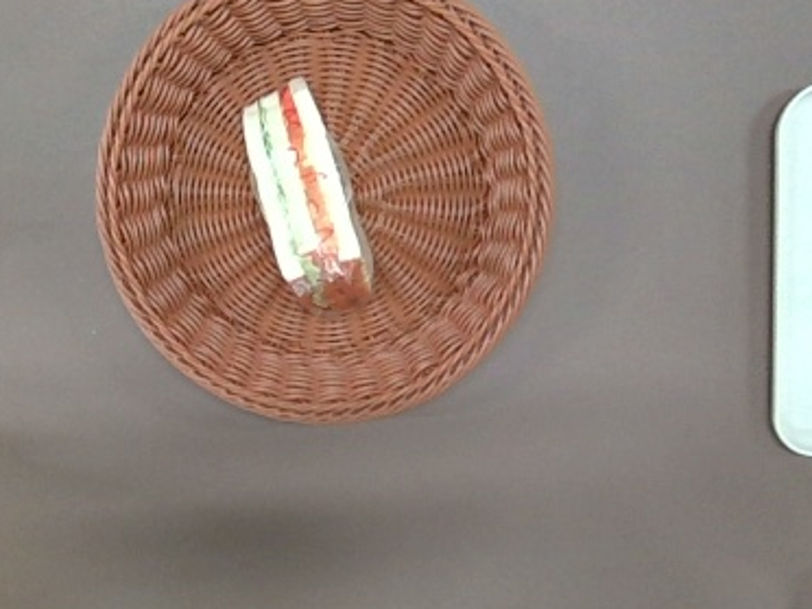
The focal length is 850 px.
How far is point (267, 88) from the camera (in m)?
0.567
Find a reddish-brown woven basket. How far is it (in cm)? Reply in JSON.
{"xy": [433, 114], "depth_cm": 56.8}
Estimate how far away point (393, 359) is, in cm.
59.5
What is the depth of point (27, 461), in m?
0.644
